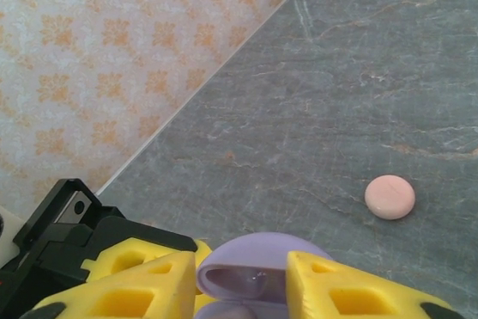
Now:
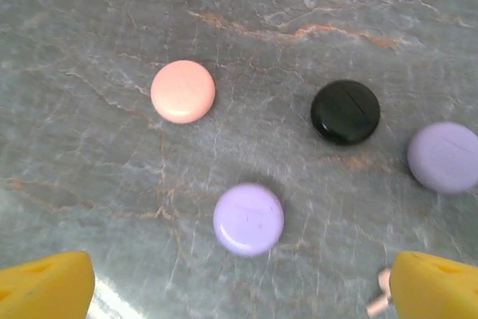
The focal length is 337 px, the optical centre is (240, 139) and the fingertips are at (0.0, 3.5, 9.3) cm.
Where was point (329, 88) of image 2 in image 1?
out of view
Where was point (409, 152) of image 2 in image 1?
out of view
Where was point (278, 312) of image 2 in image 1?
out of view
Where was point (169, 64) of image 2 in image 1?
[376, 178]
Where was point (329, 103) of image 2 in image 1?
out of view
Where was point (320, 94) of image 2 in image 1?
out of view
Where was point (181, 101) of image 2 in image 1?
[392, 202]
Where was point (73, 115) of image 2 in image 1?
[305, 217]
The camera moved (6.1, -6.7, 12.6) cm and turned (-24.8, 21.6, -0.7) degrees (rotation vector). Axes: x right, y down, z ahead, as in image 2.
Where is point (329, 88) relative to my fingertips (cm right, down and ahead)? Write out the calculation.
Same point in image 1: out of view, so can't triangulate
Estimated depth ≈ 24.4 cm
Right of the camera = (x - centre x) × depth / focal length = (329 - 240) × 24.4 / 337 = 6.4 cm
Down from the camera = (y - centre y) × depth / focal length = (88 - 139) × 24.4 / 337 = -3.7 cm
Offset = (right, down, depth) - fingertips = (6.4, -3.7, 24.4) - (0.0, 3.5, 9.3) = (6.4, -7.2, 15.1) cm
If I closed now, would that point be between the fingertips? no
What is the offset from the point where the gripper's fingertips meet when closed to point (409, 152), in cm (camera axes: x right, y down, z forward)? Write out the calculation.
Same point in image 1: out of view, so can't triangulate
Estimated depth ≈ 23.6 cm
Right of the camera ≈ 12.0 cm
Down from the camera ≈ 0.9 cm
Offset = (right, down, depth) - fingertips = (12.0, 0.9, 23.6) - (0.0, 3.5, 9.3) = (12.0, -2.6, 14.3) cm
If I closed now, would that point be between the fingertips? no
